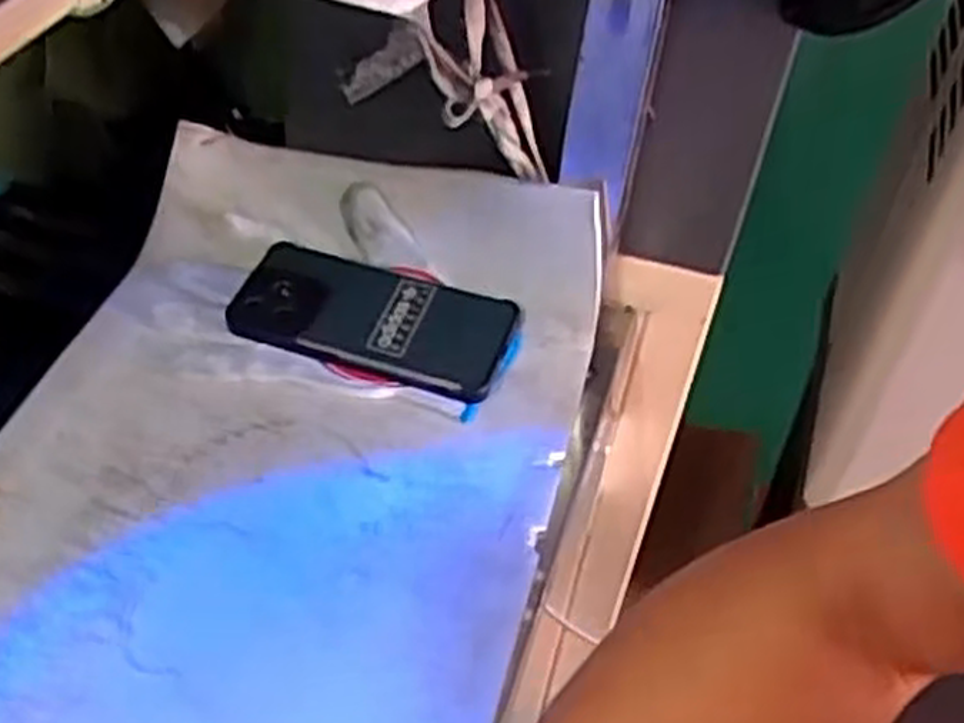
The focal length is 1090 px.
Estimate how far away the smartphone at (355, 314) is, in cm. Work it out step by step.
Edges: (244, 280), (506, 357)
Physical size across the line of sight ~ 16.3 cm
Apparent size = sqrt((506 - 244)**2 + (357 - 280)**2) = 273 px
Distance = focal length * physical size / apparent size = 1090 * 16.3 / 273 = 65.1 cm
